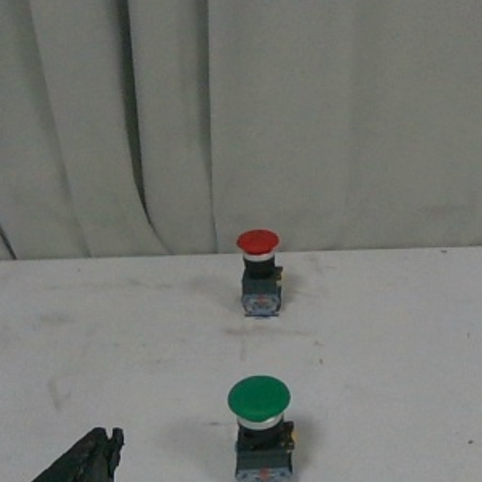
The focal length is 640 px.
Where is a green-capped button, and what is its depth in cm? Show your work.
Pixel: (257, 399)
Opposite edges: (228, 399), (290, 399)
Size in the image = 290 - 228 = 62 px
Real size ≈ 3.7 cm
Distance = focal length · real size / size in the image = 640 · 3.7 / 62 = 38.2 cm
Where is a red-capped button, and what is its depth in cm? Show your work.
Pixel: (257, 243)
Opposite edges: (236, 242), (278, 242)
Size in the image = 278 - 236 = 42 px
Real size ≈ 3.7 cm
Distance = focal length · real size / size in the image = 640 · 3.7 / 42 = 56.4 cm
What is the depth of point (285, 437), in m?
0.404
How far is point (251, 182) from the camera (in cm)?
64.7
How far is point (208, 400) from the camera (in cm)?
50.1
